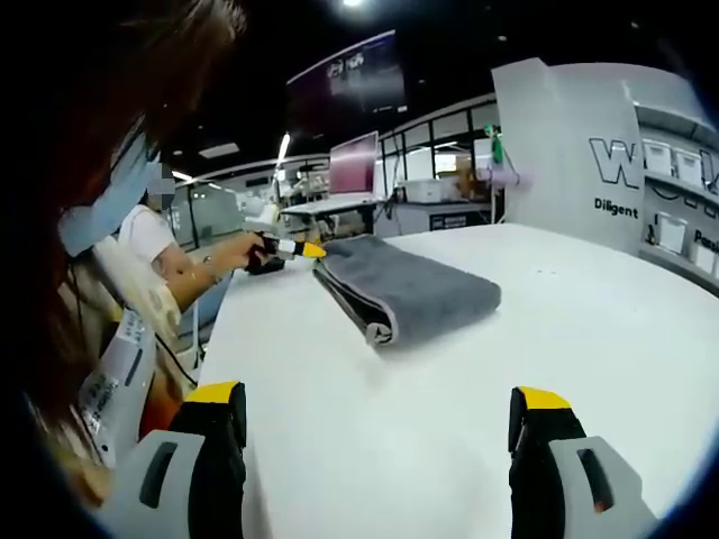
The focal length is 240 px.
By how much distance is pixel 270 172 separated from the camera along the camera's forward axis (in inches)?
211.95

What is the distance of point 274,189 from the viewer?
555.1 cm

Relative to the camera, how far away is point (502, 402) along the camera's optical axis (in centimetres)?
15.9

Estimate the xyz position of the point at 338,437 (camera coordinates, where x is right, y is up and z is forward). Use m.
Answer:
(-0.025, -0.117, 0.149)

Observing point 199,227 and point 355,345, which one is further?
point 199,227

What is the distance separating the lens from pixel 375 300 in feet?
0.85

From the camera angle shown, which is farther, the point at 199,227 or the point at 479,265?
the point at 199,227

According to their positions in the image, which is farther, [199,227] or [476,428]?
[199,227]

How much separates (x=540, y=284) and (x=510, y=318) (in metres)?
0.16

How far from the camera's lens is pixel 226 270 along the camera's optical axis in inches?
16.51

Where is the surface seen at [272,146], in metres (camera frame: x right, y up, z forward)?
(-2.424, 3.250, 4.717)

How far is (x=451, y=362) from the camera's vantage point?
22.0 centimetres

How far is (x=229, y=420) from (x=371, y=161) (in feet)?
2.70

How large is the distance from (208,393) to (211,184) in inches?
267.36

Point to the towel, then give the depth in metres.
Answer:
[406, 291], 0.290 metres

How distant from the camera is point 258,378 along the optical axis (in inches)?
8.25

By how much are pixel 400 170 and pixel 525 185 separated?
143.94 inches

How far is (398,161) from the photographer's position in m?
5.25
